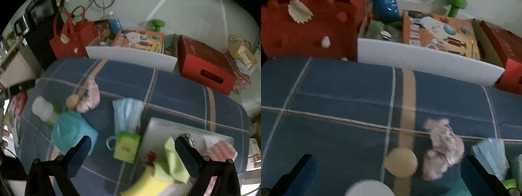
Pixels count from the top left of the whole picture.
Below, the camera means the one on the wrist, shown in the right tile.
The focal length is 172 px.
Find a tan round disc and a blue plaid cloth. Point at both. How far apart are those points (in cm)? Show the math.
Tan round disc: at (401, 162), depth ≈ 25.5 cm
Blue plaid cloth: at (338, 111), depth ≈ 30.0 cm
Difference across the image ≈ 13.5 cm
Depth difference = 30.0 - 25.5 = 4.5 cm
Distance = √(difference across the image² + depth difference²) = √(13.5² + 4.5²) = 14.2 cm
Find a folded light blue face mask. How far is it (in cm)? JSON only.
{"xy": [491, 158], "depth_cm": 26.5}
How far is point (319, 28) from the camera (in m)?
0.357
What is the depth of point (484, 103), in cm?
36.4
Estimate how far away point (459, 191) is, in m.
0.177
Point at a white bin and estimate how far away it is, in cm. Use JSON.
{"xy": [425, 58], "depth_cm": 39.6}
